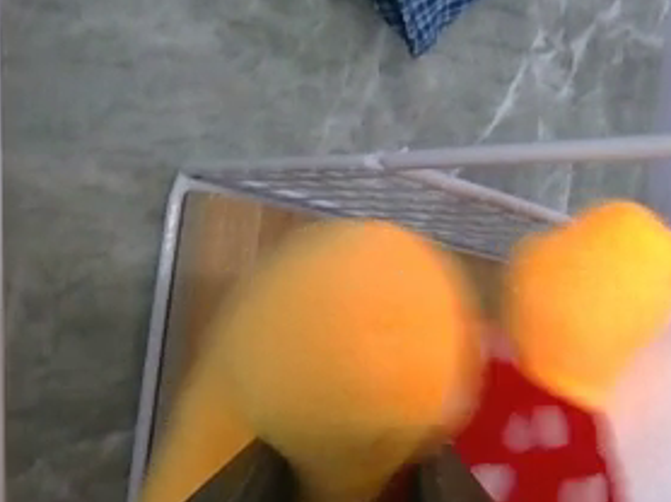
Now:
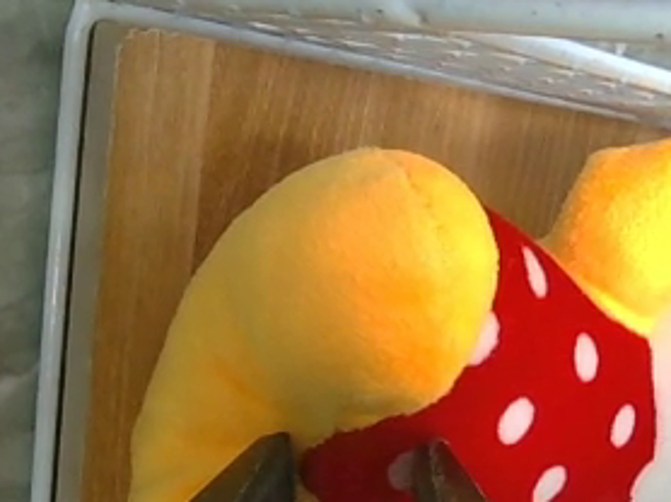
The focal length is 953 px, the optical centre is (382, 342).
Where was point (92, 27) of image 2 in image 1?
[185, 195]
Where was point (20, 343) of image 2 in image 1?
[126, 410]
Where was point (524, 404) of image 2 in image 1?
moved
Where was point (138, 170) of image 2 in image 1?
[211, 290]
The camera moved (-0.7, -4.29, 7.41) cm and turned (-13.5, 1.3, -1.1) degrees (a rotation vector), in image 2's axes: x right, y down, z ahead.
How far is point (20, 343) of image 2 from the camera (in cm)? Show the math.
In image 1: (126, 410)
Lens distortion: small
Without the rotation = (126, 410) rotated by (13.5, -1.3, 1.1) degrees = (100, 178)
Shift in y = 178 - 343 = -165 px
Pixels from centre = 178 - 342 = -164 px
Depth = (focal length * move down - pixels from centre * move ahead) / shift = (953 * (-4.29) - (-164) * 7.41) / (-165) = (-4088.37 - (-1215.24)) / (-165) = -2873.13 / (-165) = 17.4 cm
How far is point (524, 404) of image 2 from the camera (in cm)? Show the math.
In image 1: it moved, so can't triangulate
Estimated depth: about 15.3 cm
